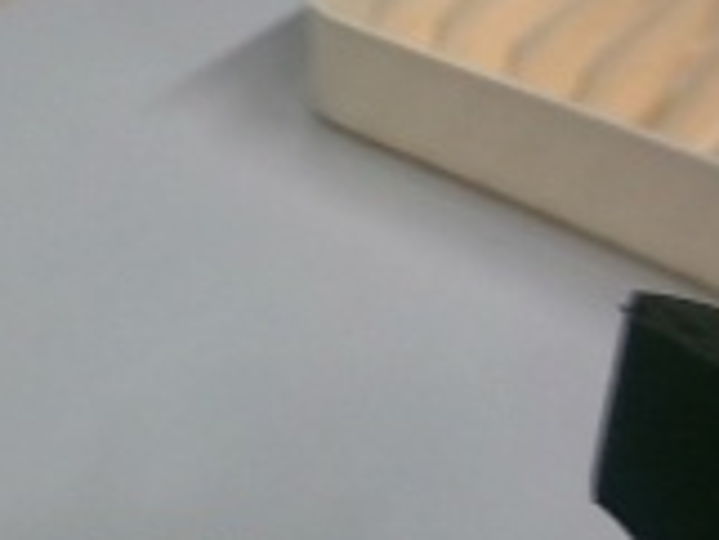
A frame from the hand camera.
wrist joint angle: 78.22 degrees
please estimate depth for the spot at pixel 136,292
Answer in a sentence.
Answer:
From where the picture was taken, the spot at pixel 136,292 is about 311 millimeters away.
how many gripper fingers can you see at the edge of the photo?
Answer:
just one
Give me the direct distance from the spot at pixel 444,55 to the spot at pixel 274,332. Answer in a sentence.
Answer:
The direct distance between the spot at pixel 444,55 and the spot at pixel 274,332 works out to 111 millimeters.
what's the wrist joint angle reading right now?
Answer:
the wrist joint angle is 78.22 degrees.
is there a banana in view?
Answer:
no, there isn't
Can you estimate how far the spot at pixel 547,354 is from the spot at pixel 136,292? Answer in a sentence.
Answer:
The straight-line distance between the spot at pixel 136,292 and the spot at pixel 547,354 is 129 millimeters.
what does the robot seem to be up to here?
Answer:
it seems to be moving its gripper near a beige, ridged object on a grey surface, though the exact task isn't clear.
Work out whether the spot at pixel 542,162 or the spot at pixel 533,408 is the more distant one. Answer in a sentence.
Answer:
Looking at the spot at pixel 542,162 and the spot at pixel 533,408, the one further back is the spot at pixel 542,162.
